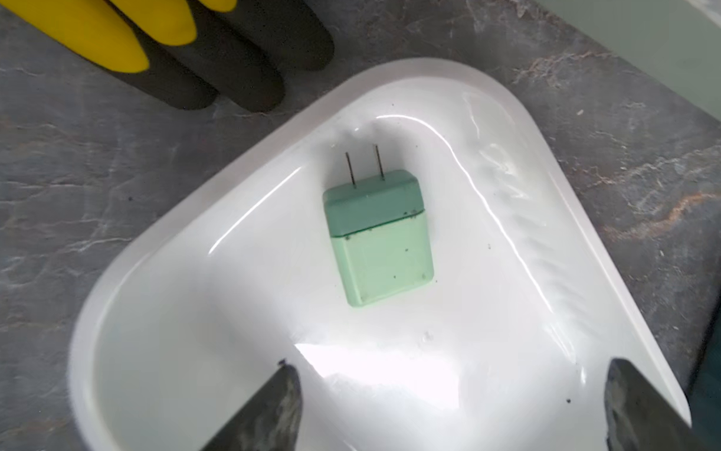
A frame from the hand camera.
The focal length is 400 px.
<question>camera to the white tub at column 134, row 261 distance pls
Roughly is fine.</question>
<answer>12 centimeters</answer>
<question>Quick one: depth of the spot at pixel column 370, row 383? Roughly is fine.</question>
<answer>21 centimeters</answer>
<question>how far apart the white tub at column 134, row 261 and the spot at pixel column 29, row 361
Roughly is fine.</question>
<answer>11 centimeters</answer>
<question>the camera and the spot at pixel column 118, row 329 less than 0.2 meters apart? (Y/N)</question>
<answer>Y</answer>
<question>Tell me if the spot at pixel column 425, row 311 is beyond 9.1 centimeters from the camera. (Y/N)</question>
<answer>Y</answer>
